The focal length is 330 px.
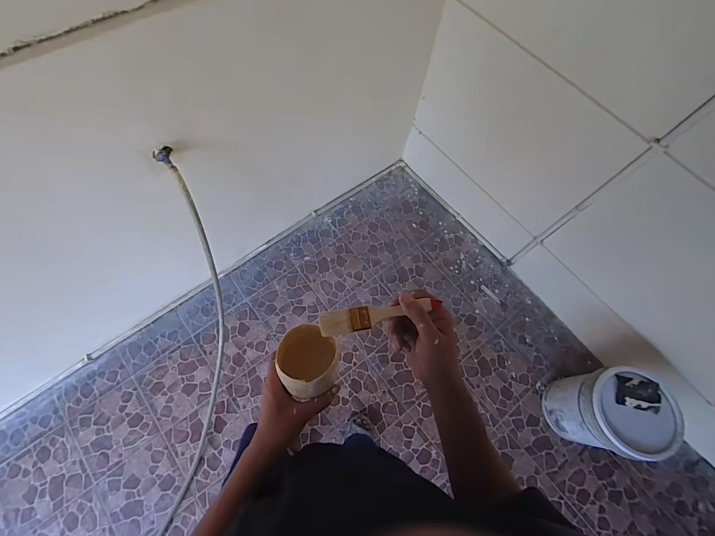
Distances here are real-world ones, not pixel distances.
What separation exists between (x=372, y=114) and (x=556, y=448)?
1787mm

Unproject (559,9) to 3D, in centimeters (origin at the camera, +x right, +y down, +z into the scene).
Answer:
(72.8, -92.9, 117.2)

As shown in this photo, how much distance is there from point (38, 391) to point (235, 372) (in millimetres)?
884

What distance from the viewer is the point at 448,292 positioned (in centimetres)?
168.8

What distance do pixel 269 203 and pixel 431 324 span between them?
143.1 cm

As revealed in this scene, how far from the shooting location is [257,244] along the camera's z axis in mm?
1701

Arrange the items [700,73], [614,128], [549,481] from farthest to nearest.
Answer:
[549,481]
[614,128]
[700,73]

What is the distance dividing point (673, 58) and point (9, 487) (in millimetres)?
2746

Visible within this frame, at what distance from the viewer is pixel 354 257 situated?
5.735 feet

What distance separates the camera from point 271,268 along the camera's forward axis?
5.568 ft

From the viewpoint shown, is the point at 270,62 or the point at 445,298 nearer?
the point at 270,62

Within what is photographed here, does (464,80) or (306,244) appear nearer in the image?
(464,80)

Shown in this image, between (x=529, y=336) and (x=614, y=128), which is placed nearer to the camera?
(x=614, y=128)

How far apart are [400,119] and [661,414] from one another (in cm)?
164.3

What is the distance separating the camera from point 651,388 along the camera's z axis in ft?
3.907

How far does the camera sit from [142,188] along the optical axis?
1.403 m

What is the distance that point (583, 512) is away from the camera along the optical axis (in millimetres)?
1393

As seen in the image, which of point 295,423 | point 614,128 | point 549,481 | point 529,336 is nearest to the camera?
point 295,423

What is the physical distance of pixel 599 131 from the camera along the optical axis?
1133 mm

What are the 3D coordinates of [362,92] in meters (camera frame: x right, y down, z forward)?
(0.022, -0.832, 1.547)

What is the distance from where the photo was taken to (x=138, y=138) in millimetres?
1335

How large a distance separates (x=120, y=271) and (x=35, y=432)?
756 millimetres

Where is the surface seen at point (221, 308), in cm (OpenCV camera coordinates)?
(-55.0, 16.1, 131.2)
